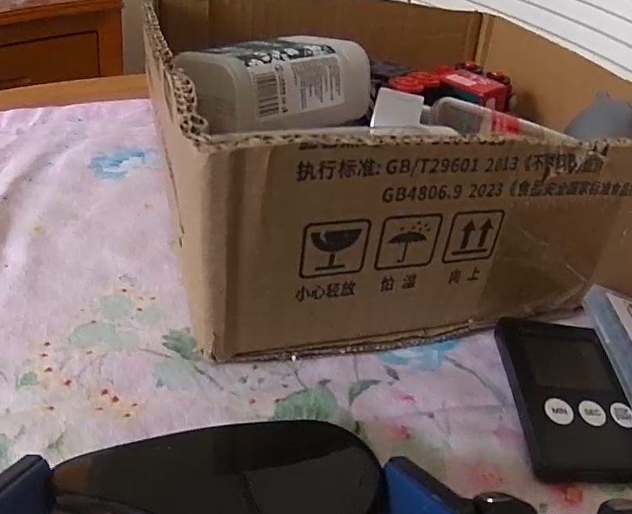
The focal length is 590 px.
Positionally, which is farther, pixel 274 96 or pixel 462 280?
pixel 274 96

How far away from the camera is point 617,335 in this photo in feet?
0.638

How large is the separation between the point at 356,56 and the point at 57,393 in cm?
21.1

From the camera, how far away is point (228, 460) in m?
0.135

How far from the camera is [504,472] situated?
0.161 meters

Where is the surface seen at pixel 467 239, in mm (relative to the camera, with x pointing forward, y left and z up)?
(182, -48, 6)

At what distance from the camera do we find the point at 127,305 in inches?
7.90

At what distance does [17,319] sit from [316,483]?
0.124 metres

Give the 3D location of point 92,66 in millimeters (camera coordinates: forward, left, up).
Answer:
(1006, 404, 369)

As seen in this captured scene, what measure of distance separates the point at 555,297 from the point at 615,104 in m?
0.112

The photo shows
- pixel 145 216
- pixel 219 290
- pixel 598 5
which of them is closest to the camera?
pixel 219 290

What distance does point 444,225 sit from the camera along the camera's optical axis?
175 mm

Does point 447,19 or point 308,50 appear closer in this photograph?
point 308,50

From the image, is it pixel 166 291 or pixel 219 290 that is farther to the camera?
pixel 166 291

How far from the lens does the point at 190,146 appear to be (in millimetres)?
143

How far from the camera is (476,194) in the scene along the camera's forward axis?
0.562 feet

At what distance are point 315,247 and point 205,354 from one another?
51 millimetres

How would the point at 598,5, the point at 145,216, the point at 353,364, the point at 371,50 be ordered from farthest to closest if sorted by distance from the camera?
the point at 598,5 → the point at 371,50 → the point at 145,216 → the point at 353,364

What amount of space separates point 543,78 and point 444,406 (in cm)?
26.6

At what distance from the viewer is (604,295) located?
0.700ft

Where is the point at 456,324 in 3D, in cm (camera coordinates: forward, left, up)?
(20.4, -5.1, -2.3)

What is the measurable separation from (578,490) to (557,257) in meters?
0.082

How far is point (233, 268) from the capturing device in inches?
6.26
